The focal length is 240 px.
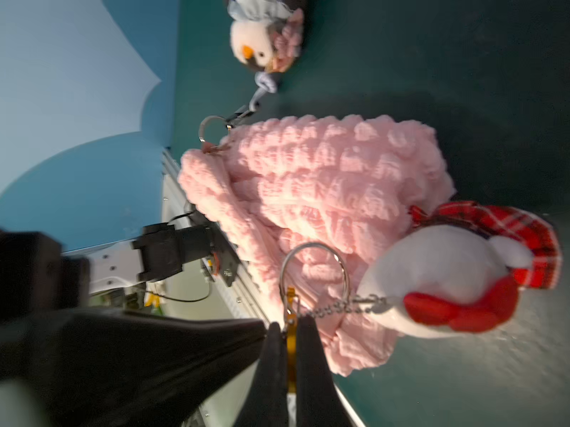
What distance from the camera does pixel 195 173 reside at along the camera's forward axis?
0.856 ft

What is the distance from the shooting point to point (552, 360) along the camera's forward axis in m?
0.157

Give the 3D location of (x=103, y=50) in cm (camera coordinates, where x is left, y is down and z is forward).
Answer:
(37.4, -31.3, 46.9)

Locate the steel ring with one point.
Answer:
(312,244)

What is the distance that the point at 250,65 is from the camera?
250 mm

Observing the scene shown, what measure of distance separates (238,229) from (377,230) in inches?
5.20

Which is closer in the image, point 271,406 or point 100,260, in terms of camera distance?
point 271,406

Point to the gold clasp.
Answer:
(290, 301)

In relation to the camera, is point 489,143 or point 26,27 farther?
point 26,27

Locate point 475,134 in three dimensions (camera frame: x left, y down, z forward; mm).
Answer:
(-129, -51, 164)

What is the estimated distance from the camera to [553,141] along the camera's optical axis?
0.140 metres

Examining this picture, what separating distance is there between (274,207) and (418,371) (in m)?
0.188

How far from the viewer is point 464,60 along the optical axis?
0.162 m

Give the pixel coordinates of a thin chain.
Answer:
(340,307)

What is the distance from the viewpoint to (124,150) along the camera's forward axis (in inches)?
24.14

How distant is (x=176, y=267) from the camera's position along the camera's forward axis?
0.418 metres

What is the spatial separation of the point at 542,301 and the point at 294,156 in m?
0.184

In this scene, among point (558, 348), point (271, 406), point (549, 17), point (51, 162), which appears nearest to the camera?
point (271, 406)

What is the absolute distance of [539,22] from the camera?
13.5 cm

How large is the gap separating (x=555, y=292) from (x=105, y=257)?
19.52 inches
